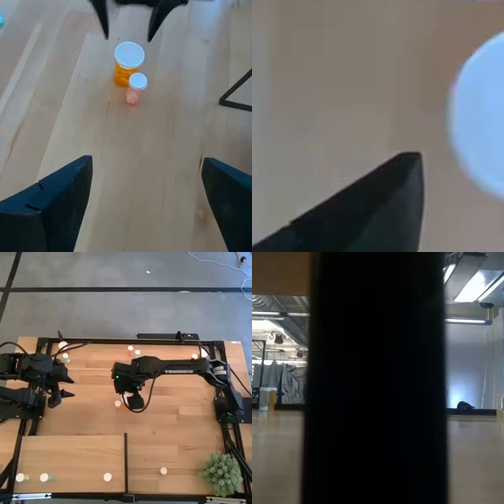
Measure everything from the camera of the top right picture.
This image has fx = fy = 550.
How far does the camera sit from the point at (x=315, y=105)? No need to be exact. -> 218mm
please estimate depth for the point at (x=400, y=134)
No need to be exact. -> 211mm
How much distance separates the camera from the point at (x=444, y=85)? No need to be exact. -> 204mm
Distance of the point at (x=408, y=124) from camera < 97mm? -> no
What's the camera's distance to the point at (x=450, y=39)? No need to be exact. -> 200mm
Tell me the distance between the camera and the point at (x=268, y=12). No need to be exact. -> 217mm
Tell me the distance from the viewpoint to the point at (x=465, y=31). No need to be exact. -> 197mm
